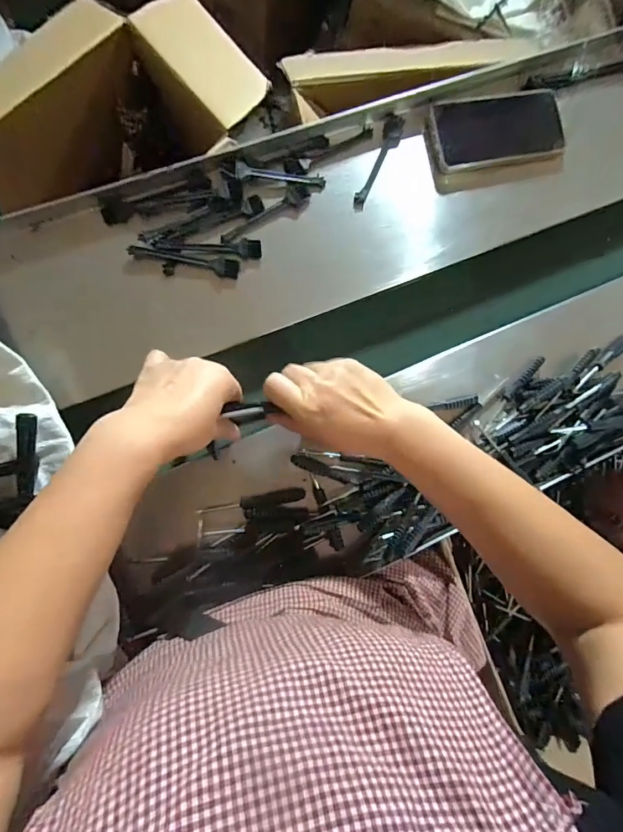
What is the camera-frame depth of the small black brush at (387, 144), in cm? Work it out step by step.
Opposite edges: (399, 114), (359, 211)
Actual size across the line of sight: about 11.6 cm
Apparent size = sqrt((399 - 359)^2 + (211 - 114)^2) = 105 px
Focal length: about 440 px
Depth = focal length * actual size / apparent size = 440 * 11.6 / 105 = 48.6 cm
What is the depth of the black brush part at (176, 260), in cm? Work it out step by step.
Opposite edges: (128, 254), (240, 268)
Actual size across the line of sight: about 11.5 cm
Apparent size = sqrt((240 - 128)^2 + (268 - 254)^2) = 113 px
Depth = focal length * actual size / apparent size = 440 * 11.5 / 113 = 44.8 cm
